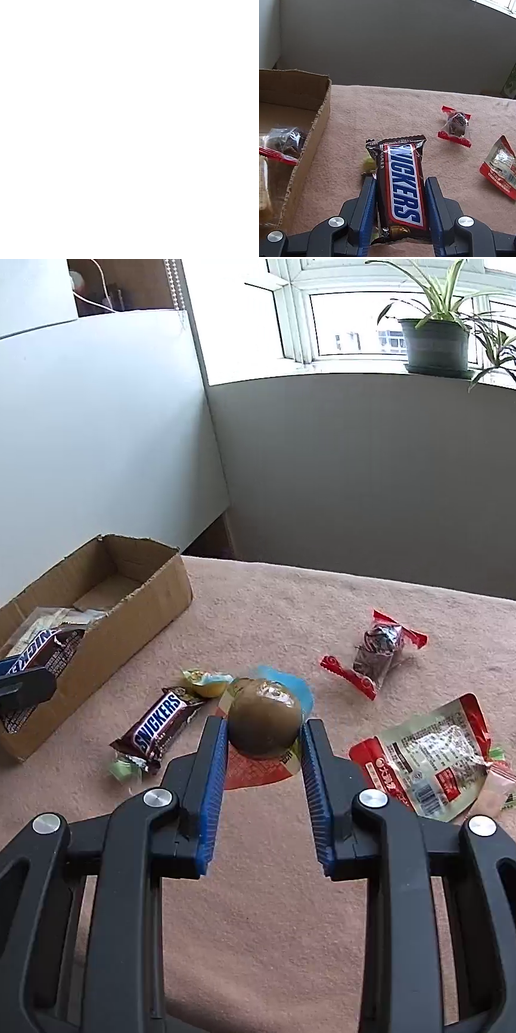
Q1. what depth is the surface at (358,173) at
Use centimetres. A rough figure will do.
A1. 25 cm

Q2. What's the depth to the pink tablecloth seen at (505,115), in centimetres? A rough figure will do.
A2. 41 cm

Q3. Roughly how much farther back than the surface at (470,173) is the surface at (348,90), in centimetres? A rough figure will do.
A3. 9 cm

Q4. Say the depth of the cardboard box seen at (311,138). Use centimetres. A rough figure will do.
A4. 21 cm

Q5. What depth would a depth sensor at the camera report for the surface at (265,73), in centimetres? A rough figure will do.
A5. 28 cm

